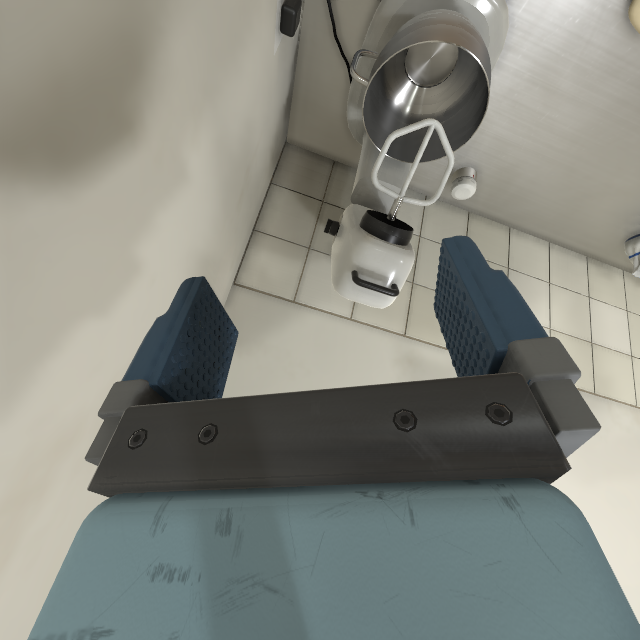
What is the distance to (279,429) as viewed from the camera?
0.210 ft

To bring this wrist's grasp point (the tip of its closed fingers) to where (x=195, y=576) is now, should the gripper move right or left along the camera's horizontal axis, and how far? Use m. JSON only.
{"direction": "left", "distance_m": 0.022}

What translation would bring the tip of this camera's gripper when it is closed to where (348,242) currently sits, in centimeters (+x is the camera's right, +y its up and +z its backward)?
(4.4, 11.3, -34.8)

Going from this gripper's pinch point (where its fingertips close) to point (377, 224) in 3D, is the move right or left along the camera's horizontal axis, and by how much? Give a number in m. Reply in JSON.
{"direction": "right", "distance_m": 0.087}

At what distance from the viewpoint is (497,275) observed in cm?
9.1

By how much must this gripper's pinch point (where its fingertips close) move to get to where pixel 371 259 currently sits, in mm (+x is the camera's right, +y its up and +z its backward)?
(78, 81, -328)

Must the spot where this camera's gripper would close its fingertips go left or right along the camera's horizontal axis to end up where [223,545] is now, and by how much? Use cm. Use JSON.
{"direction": "left", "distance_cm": 1.9}

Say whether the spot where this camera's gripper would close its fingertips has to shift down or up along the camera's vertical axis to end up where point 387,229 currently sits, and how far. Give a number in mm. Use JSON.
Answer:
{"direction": "up", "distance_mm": 127}

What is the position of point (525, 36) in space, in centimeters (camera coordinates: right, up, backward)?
(36.1, 49.8, -52.1)

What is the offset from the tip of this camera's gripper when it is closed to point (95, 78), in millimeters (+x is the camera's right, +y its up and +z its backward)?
(-119, 113, -24)

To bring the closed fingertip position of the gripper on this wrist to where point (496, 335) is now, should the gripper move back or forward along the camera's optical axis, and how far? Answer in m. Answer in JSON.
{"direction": "back", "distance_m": 0.053}

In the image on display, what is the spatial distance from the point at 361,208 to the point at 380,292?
265mm

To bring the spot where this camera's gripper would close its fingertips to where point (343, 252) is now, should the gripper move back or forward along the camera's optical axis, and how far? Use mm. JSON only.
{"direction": "forward", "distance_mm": 359}

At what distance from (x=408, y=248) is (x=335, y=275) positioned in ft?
0.41

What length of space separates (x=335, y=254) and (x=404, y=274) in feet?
0.46

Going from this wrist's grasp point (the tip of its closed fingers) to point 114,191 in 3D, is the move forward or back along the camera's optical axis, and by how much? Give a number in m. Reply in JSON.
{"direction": "forward", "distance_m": 0.064}

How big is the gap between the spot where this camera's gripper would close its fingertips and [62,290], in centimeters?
16.1

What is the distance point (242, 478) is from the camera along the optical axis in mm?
59

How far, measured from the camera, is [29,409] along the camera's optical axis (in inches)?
7.01

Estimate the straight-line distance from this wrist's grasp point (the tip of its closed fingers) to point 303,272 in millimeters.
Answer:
620
